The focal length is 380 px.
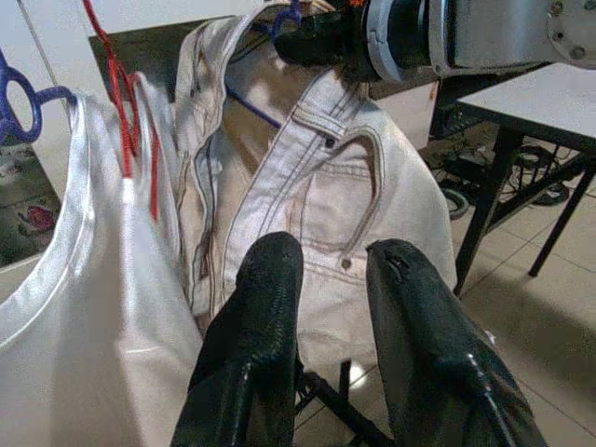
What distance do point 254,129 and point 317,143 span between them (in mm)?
88

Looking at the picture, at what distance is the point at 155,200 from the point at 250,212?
73 millimetres

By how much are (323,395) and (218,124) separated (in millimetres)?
754

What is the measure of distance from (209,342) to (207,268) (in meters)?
0.284

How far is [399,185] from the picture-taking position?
11.31 inches

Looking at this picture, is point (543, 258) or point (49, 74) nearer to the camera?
point (49, 74)

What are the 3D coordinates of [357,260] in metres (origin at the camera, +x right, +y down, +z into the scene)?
(0.046, 0.030, 0.310)

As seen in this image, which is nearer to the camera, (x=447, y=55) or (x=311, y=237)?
(x=447, y=55)

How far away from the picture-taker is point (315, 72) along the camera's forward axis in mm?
303

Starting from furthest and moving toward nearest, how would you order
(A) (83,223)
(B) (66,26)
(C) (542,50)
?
(B) (66,26) → (A) (83,223) → (C) (542,50)

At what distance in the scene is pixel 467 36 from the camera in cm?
20.1

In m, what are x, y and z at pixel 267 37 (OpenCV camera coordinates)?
(-0.029, -0.164, 0.334)

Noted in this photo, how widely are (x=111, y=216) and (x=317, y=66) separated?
190mm

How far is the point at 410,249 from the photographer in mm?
84

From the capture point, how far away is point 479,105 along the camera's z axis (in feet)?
1.771

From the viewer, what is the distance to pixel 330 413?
0.862 m

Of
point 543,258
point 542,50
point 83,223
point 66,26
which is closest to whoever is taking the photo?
point 542,50

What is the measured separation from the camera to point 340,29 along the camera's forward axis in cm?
25.3

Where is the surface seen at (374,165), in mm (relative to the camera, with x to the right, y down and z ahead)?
(55, -44, 284)

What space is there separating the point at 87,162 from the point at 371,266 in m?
0.249

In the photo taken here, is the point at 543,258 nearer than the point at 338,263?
No

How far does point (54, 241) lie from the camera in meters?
0.255

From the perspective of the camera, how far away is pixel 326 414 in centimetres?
86.2
